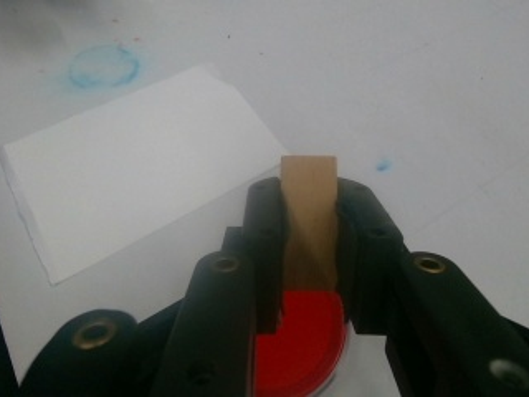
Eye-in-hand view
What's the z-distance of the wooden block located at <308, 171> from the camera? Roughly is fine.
10 centimetres.
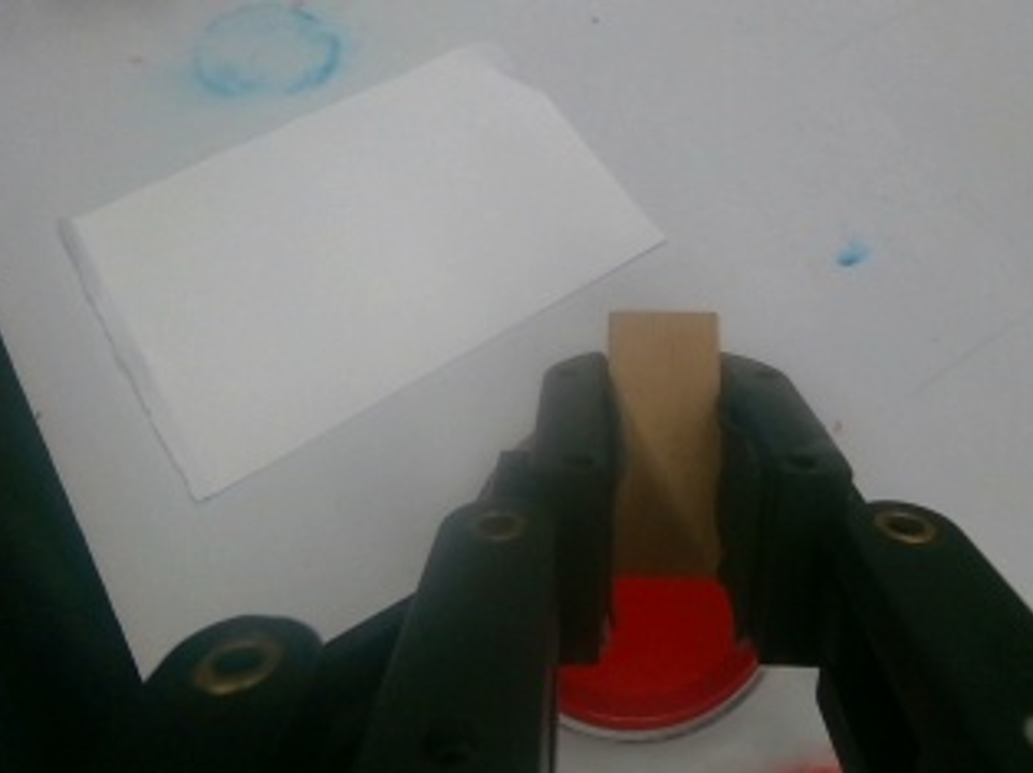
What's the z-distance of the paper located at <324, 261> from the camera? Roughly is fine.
21 centimetres.
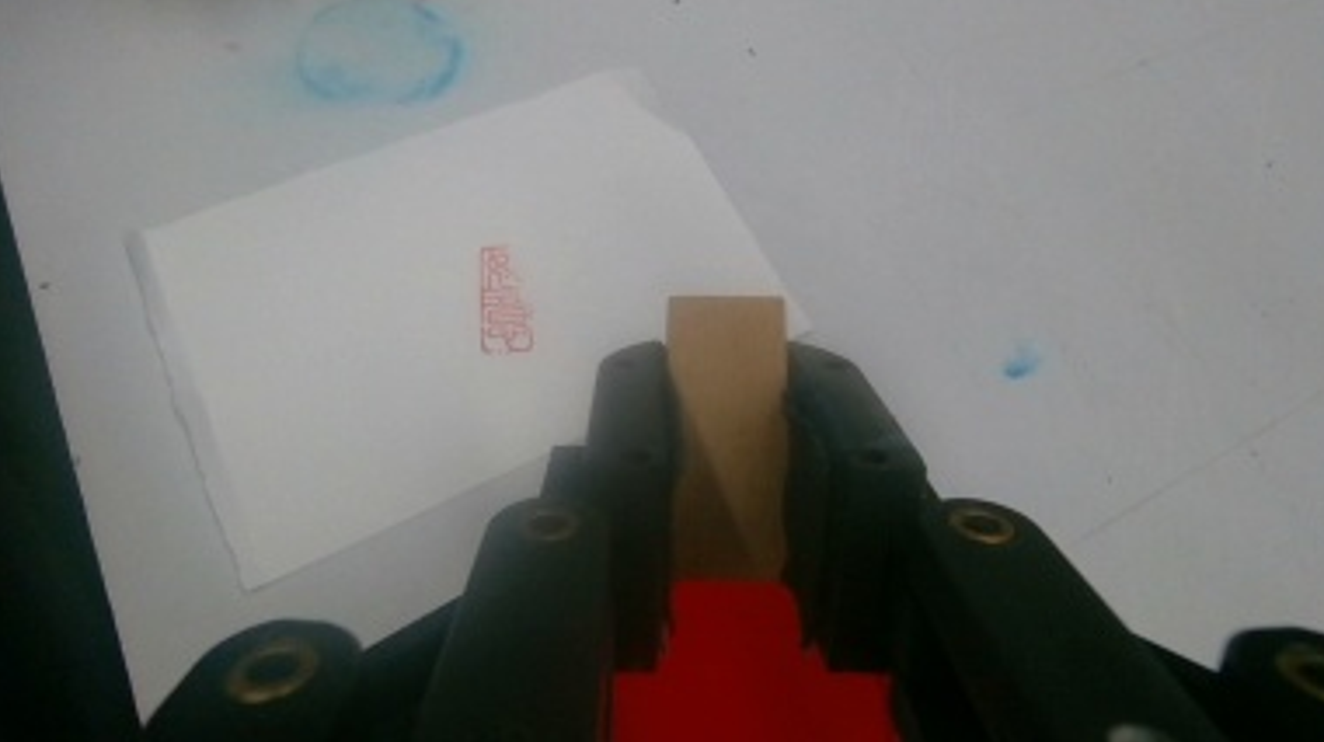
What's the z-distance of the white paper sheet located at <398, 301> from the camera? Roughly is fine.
20 centimetres.
